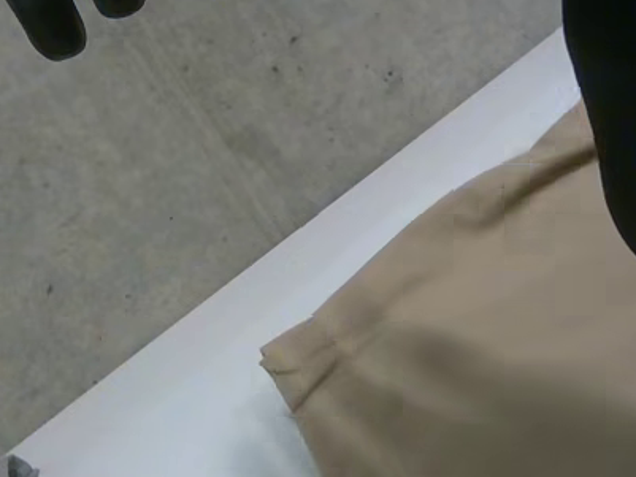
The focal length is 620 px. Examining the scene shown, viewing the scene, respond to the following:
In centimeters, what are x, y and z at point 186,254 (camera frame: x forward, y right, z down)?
(62.6, -13.2, 1.5)

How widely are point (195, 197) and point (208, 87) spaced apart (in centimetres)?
11.2

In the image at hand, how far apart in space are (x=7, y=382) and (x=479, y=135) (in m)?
0.484

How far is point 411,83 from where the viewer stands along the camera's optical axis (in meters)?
0.705

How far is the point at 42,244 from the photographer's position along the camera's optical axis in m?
0.577

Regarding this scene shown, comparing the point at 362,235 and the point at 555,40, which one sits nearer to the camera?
the point at 362,235

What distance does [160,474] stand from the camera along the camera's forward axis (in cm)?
34.1

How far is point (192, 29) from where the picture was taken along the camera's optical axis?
0.613m

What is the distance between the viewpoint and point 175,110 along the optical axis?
2.010 feet

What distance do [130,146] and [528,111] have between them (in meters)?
0.370

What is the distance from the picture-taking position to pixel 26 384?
1.901ft

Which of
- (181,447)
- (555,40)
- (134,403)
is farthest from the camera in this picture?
(555,40)

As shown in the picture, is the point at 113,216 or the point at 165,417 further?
the point at 113,216

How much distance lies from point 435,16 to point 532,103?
229mm

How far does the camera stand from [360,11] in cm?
67.7

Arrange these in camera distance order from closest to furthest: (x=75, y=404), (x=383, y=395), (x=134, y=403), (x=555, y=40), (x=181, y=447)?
(x=383, y=395) → (x=181, y=447) → (x=134, y=403) → (x=75, y=404) → (x=555, y=40)

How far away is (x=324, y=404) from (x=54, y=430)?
0.356 meters

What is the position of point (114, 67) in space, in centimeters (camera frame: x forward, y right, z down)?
(58.9, -19.7, -16.7)

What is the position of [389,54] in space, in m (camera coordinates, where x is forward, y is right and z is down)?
(0.693, 0.081, -0.209)

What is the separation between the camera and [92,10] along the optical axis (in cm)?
57.6

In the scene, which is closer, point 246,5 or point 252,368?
point 252,368

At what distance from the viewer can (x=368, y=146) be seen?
2.264ft

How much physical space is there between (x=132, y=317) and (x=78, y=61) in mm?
253
